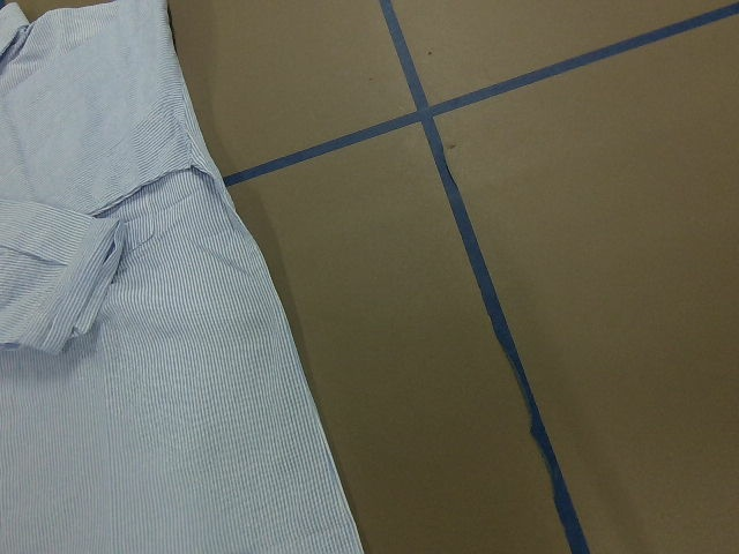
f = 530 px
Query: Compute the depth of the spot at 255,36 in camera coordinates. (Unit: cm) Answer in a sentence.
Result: The spot at 255,36 sits about 49.9 cm away.
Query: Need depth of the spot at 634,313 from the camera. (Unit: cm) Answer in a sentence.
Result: The camera is 34.9 cm from the spot at 634,313.
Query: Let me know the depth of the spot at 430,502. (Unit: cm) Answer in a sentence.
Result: I'd estimate 33.4 cm.
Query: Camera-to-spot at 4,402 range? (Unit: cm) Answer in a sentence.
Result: Its depth is about 41.4 cm.
